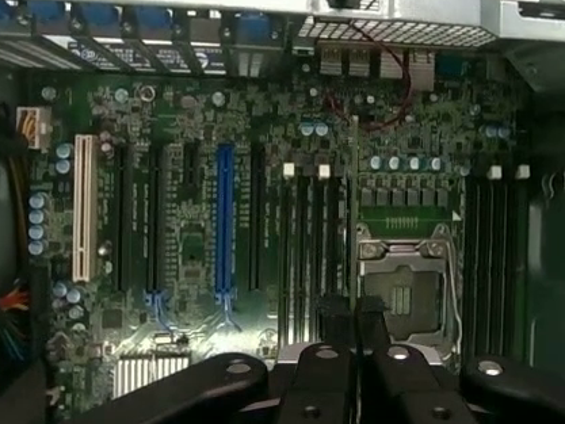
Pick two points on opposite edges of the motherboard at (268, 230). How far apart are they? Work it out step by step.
Actual span ~ 27.8 cm
Edge pixels: (28, 248), (474, 216)
Apparent span = sqrt((474 - 28)**2 + (248 - 216)**2) = 447 px
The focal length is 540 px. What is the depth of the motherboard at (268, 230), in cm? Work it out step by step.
Depth = focal length * actual span / apparent span = 540 * 27.8 / 447 = 33.6 cm
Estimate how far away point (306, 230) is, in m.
0.342
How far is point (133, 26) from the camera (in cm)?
21.3
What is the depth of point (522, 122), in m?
0.369
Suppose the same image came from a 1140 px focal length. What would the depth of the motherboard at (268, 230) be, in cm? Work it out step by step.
Depth = focal length * actual span / apparent span = 1140 * 27.8 / 447 = 70.9 cm
